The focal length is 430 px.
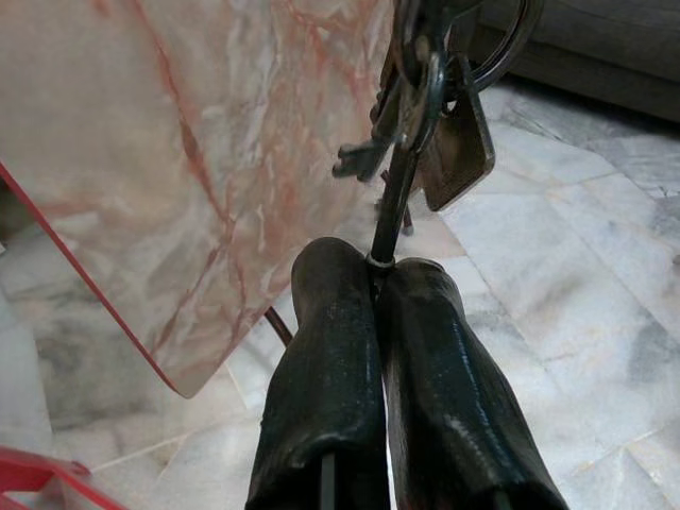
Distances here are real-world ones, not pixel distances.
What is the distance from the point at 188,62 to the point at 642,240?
3.972 ft

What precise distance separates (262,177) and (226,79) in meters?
0.140

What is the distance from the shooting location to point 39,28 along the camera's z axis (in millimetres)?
262

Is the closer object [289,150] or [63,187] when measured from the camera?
[63,187]

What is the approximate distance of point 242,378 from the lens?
85.8cm

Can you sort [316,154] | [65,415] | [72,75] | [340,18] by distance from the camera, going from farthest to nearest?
[65,415], [316,154], [340,18], [72,75]

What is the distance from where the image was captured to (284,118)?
52.2cm

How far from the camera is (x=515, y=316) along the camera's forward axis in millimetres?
972

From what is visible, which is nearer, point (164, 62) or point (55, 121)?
point (55, 121)

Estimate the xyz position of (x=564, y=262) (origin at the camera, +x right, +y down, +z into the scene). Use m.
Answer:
(0.558, 0.019, 1.078)

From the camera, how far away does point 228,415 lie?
2.667 ft

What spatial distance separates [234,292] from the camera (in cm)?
57.7

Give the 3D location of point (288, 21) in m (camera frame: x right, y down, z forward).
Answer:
(-0.055, -0.248, 0.461)

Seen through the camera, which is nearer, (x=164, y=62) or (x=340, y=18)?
(x=164, y=62)

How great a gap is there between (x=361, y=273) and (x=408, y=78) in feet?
0.123

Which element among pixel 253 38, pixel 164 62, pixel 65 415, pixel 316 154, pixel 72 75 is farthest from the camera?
pixel 65 415

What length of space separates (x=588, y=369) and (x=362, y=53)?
0.761m

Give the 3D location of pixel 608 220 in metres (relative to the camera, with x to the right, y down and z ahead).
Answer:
(0.734, -0.095, 1.184)

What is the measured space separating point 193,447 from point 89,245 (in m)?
0.554

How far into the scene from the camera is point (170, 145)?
385 mm

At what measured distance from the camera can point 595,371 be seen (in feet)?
2.929

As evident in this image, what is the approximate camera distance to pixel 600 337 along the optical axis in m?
0.946

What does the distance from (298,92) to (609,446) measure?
82.0cm
